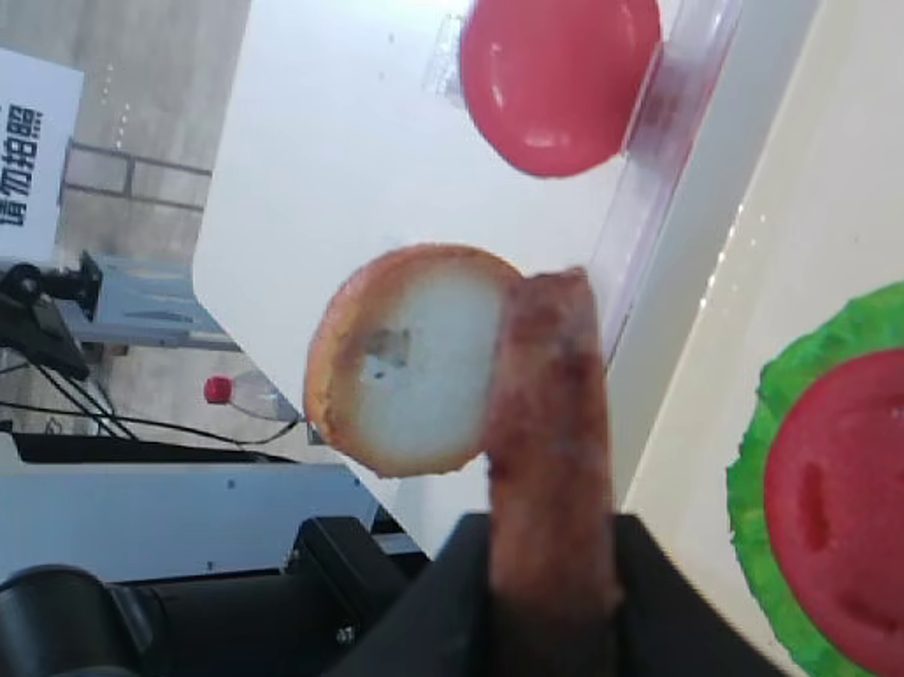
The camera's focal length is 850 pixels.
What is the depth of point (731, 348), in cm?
28.7
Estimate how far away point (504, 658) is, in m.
0.093
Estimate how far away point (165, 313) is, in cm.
117.6
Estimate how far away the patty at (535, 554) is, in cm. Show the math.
Actual size ≈ 1.3 cm
Opposite edges: (491, 555), (613, 554)
Size in the image = √((613 − 491)² + (555 − 554)²) = 122 px
Depth = focal length × actual size / size in the image = 850 × 1.3 / 122 = 9.1 cm
